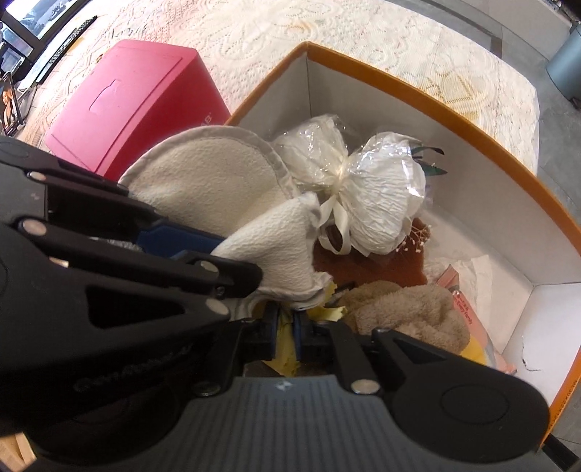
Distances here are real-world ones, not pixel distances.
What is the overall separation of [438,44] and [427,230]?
0.896ft

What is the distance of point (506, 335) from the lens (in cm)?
19.3

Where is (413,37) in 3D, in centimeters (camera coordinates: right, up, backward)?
(16.2, 27.0, -24.7)

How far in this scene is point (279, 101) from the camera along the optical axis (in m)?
0.153

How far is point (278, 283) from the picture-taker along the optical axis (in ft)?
0.412

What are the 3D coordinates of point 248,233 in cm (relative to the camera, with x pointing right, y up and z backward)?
(-1.7, 0.6, -11.8)

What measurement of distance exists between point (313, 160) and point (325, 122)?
0.092ft

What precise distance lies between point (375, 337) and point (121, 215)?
0.111m

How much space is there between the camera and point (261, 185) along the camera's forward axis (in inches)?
5.69

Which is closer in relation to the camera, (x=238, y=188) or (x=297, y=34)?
(x=238, y=188)

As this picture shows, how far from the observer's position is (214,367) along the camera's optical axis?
0.065 metres

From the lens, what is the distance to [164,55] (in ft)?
0.461

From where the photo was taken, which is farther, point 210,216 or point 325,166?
point 325,166

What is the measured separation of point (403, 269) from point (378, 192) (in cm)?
6.8

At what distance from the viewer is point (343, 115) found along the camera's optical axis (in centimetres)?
17.3

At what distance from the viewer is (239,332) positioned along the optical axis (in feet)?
0.289

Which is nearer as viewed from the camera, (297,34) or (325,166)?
(325,166)

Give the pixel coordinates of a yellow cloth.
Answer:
[285, 349]
